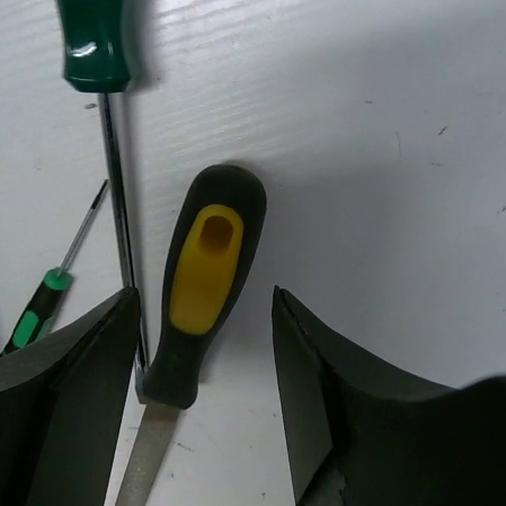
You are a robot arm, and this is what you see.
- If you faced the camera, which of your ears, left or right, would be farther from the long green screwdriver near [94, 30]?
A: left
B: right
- A
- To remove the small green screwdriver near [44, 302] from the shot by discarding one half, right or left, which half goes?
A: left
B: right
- A
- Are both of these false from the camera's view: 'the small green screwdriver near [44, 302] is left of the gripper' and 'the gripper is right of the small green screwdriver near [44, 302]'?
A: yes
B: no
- B
